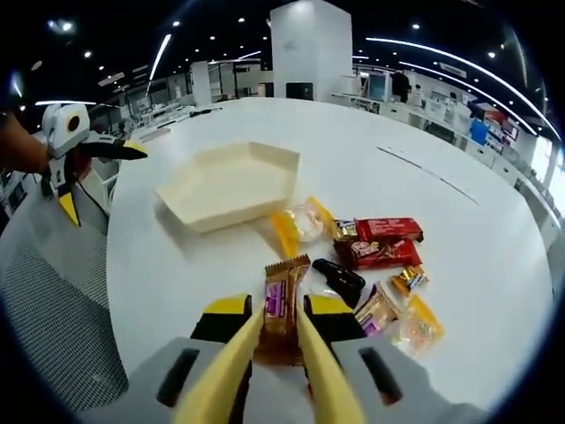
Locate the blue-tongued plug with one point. Not found
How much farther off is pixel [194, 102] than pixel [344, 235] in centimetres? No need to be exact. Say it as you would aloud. Four hundred fifty-five centimetres
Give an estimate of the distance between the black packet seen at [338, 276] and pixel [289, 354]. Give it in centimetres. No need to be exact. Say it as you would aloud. Eight centimetres
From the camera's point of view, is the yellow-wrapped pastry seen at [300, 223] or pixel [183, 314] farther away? The yellow-wrapped pastry seen at [300, 223]
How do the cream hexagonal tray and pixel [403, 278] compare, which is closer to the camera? Pixel [403, 278]
